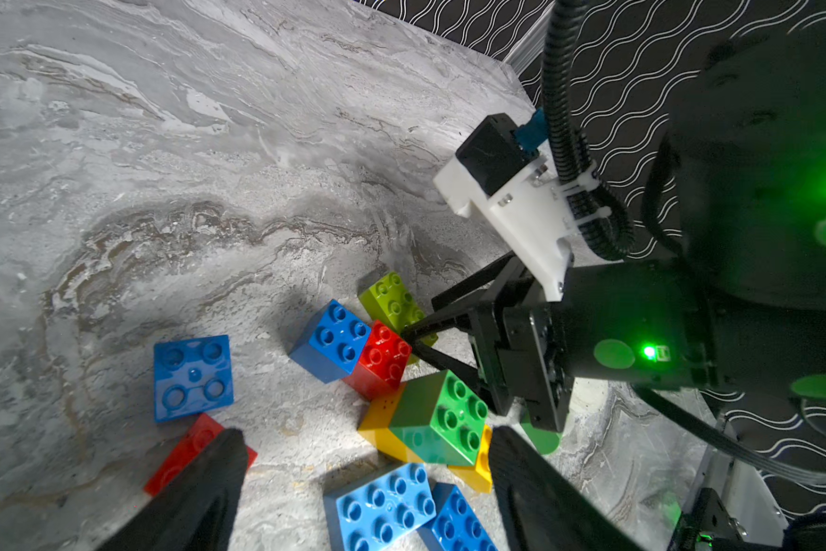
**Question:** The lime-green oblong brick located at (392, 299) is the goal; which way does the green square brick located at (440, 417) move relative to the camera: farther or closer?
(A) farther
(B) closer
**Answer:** (A)

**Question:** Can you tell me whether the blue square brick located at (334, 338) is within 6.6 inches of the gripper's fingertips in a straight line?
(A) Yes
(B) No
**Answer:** (A)

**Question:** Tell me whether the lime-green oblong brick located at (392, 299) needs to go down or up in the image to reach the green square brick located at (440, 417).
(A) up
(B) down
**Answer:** (B)

